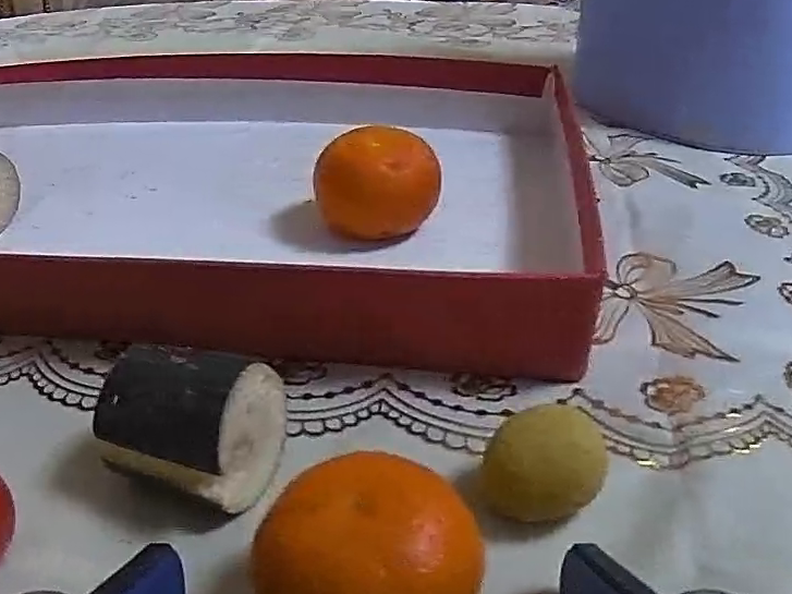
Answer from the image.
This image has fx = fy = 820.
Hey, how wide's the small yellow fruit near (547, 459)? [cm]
About 3 centimetres.
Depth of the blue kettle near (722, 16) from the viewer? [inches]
14 inches.
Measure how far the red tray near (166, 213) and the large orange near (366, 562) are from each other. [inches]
~8 inches
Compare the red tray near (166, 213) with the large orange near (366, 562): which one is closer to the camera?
The large orange is nearer.
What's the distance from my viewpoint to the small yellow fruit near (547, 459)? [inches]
Roughly 7 inches from the viewpoint.
